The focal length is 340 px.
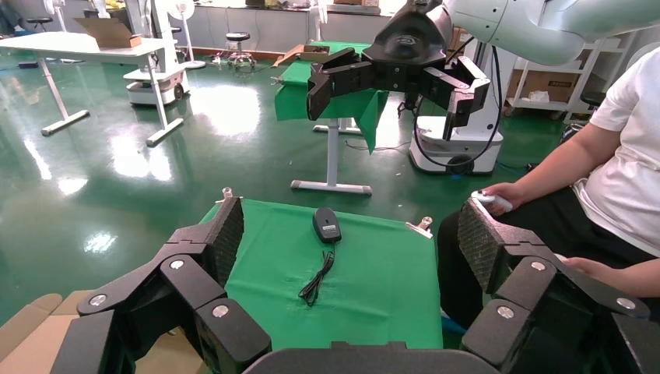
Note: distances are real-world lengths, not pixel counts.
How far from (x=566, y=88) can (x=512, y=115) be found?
0.513 meters

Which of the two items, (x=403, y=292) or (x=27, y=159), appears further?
(x=27, y=159)

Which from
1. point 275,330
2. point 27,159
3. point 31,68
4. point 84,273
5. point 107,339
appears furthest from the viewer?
point 31,68

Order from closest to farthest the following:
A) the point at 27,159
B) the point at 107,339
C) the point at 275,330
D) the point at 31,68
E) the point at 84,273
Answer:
the point at 107,339 < the point at 275,330 < the point at 84,273 < the point at 27,159 < the point at 31,68

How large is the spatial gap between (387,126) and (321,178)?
1.068m

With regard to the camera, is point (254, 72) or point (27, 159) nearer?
point (27, 159)

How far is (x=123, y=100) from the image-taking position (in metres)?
3.519

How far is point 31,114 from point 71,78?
3.794ft

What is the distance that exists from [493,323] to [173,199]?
2.340 m

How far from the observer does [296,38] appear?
4.835 metres

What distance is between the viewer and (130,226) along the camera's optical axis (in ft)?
6.429

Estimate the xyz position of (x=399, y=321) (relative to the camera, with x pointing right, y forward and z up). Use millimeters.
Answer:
(130, 640, -247)

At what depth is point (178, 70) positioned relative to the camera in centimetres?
353.9

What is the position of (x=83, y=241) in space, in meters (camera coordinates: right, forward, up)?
(-1.361, 1.848, -0.275)

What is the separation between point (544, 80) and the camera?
10.652 ft

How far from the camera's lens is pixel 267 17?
15.460ft

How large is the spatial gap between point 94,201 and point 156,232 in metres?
0.573

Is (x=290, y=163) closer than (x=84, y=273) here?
No

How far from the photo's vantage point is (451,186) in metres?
2.367

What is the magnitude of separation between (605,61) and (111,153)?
4363mm

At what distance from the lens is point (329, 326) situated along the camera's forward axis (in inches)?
24.55

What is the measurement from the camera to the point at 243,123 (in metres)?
3.158

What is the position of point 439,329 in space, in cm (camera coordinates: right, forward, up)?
(20.3, 63.1, -25.8)
